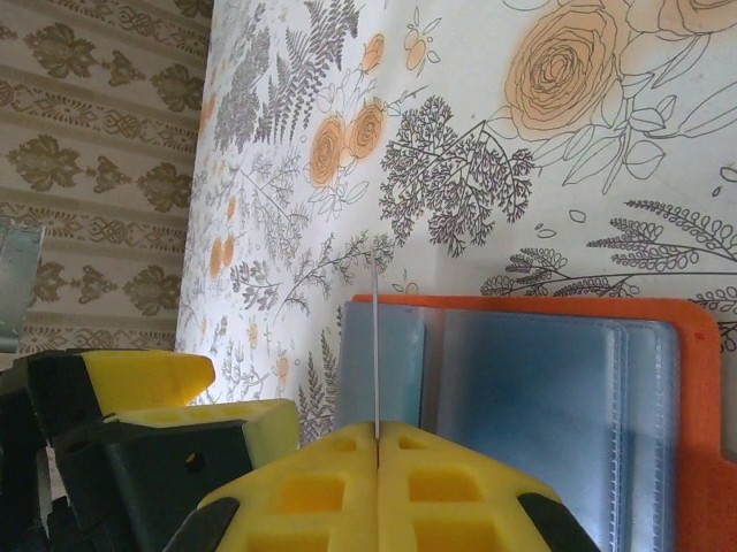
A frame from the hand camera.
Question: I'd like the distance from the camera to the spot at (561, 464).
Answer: 0.104 m

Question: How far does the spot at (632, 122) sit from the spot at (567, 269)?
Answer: 0.040 m

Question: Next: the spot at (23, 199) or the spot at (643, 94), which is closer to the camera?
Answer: the spot at (643, 94)

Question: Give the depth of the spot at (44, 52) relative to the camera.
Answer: 0.538 m

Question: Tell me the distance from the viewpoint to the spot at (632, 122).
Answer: 0.112 m

